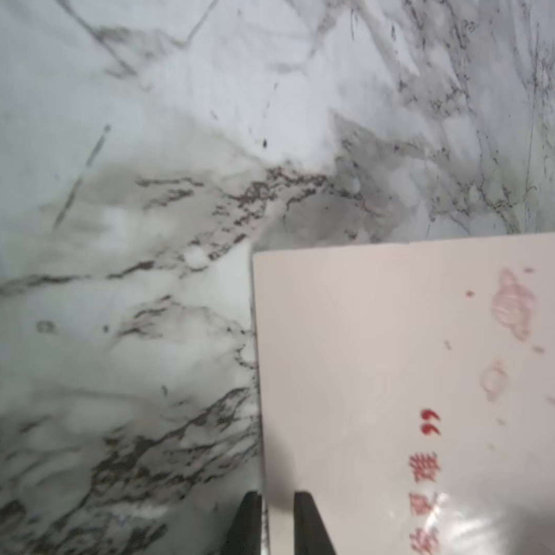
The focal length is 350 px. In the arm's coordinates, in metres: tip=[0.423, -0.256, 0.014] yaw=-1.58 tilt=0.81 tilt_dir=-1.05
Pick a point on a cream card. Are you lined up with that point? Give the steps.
Cream card: at (445, 372)
Going straight down, the gripper lands at: (269, 507)
Offset right in the image ≈ 0.033 m
Offset up in the image ≈ 0.035 m
Image right, in the arm's axes = (cos(yaw), sin(yaw)) = (cos(-1.58), sin(-1.58)) = (-0.009, -1.000)
Image up, in the arm's axes = (-sin(yaw), cos(yaw)) = (1.000, -0.009)
Move = offset right · image right + offset up · image up = 0.033 · (-0.009, -1.000) + 0.035 · (1.000, -0.009) = (0.035, -0.033) m
New position = tip + move = (0.423, -0.256) + (0.035, -0.033) = (0.458, -0.289) m
Distance to move = √(0.035² + (-0.033)²) = 0.048 m
Lined up (within 0.02 m)? 0.048 ≥ 0.02, so no
